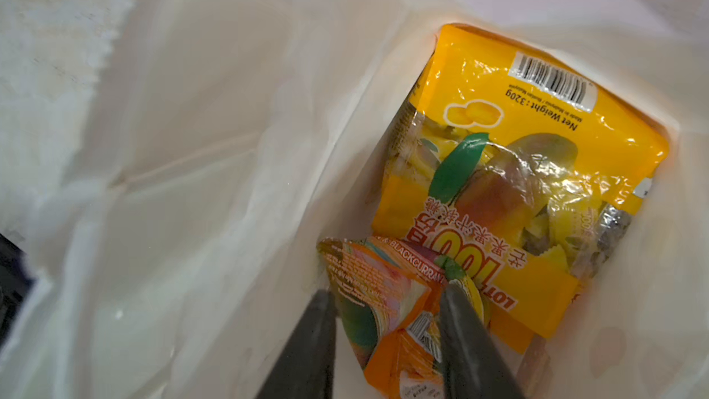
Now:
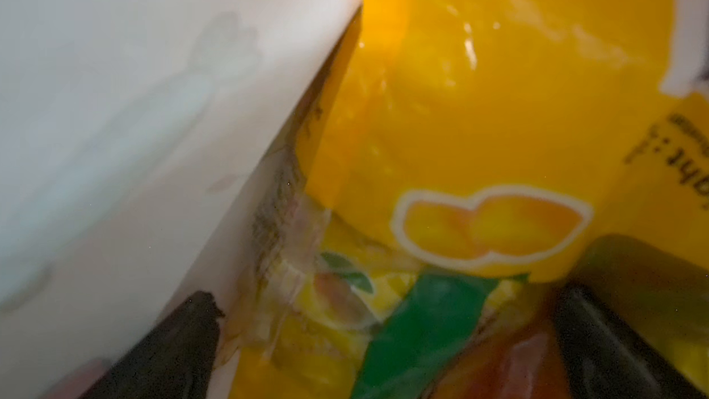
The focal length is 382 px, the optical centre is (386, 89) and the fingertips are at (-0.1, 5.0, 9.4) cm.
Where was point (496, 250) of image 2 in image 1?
[476, 121]
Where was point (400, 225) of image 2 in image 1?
[445, 115]
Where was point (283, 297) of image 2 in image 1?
[405, 156]
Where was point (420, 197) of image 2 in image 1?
[451, 105]
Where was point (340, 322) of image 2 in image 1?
[425, 164]
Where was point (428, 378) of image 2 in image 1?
[458, 192]
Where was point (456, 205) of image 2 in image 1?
[461, 106]
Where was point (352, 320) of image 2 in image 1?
[430, 163]
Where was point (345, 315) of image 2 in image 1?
[428, 162]
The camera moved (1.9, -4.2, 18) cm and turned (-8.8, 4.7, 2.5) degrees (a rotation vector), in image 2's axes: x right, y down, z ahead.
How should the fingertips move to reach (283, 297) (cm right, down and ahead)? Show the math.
Same point in image 1: (405, 156)
Lens distortion: small
Without the rotation = (405, 156) rotated by (8.8, -4.7, -2.5) degrees = (375, 96)
Shift in y = 96 - 297 = -201 px
Pixels from centre = 96 - 89 = 7 px
Depth = (focal length * move down - pixels from centre * move ahead) / shift = (382 * (-4.2) - 7 * 18) / (-201) = (-1604.4 - 126) / (-201) = -1730.4 / (-201) = 8.6 cm
Right of the camera ~ -2.3 cm
Down from the camera ~ 4.4 cm
Offset = (right, down, depth) - fingertips = (-2.3, 4.4, 8.6) - (-0.1, 5.0, 9.4) = (-2.2, -0.6, -0.8) cm
Between the fingers? maybe
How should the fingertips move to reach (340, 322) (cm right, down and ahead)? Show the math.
Same point in image 1: (425, 164)
Lens distortion: small
Without the rotation = (425, 164) rotated by (8.8, -4.7, -2.5) degrees = (395, 103)
Shift in y = 103 - 322 = -219 px
Pixels from centre = 103 - 89 = 14 px
Depth = (focal length * move down - pixels from centre * move ahead) / shift = (382 * (-4.2) - 14 * 18) / (-219) = (-1604.4 - 252) / (-219) = -1856.4 / (-219) = 8.5 cm
Right of the camera ~ -1.0 cm
Down from the camera ~ 4.8 cm
Offset = (right, down, depth) - fingertips = (-1.0, 4.8, 8.5) - (-0.1, 5.0, 9.4) = (-0.9, -0.2, -0.9) cm
Between the fingers? yes
